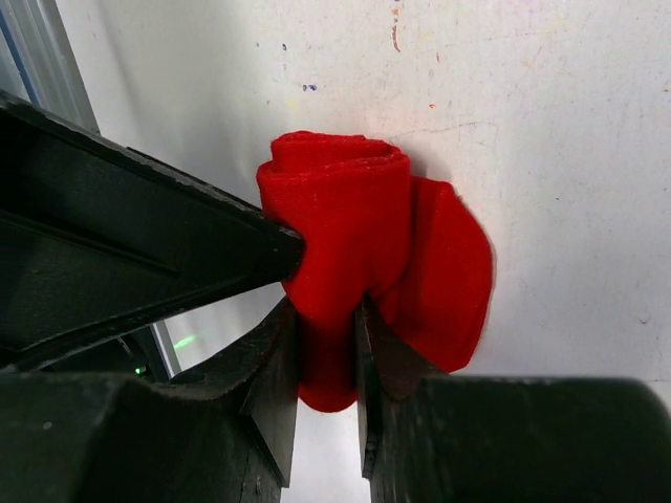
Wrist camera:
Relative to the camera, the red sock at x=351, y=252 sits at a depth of 118 mm.
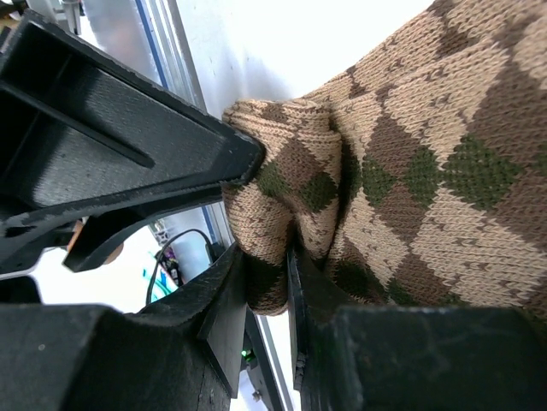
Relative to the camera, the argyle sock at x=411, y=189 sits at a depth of 83 mm.
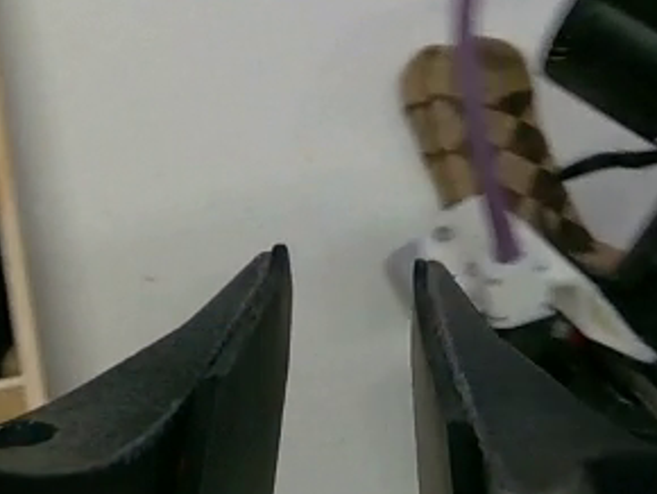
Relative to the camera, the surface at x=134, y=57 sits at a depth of 468 mm.
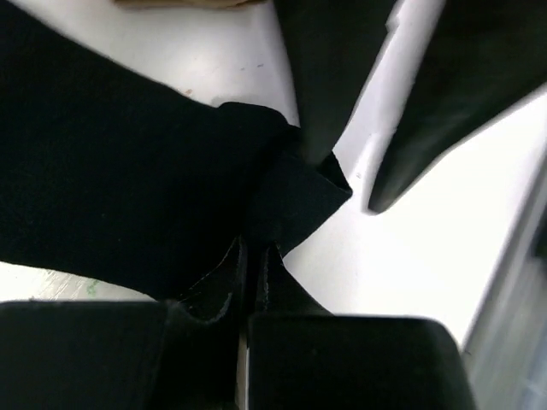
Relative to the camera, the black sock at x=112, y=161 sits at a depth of 135 mm.
